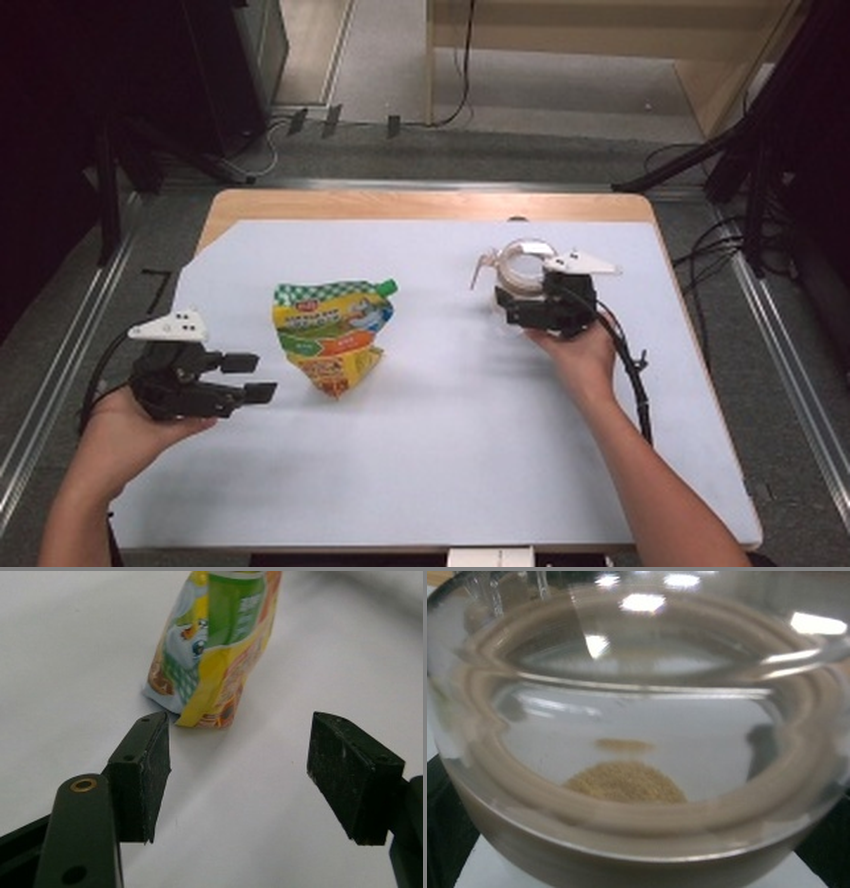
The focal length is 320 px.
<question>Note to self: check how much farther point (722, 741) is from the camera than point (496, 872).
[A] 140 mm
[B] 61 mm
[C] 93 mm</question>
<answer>B</answer>
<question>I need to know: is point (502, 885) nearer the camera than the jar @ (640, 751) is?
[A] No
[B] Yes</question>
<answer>B</answer>
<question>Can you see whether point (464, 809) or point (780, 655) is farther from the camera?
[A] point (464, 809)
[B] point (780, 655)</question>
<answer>B</answer>
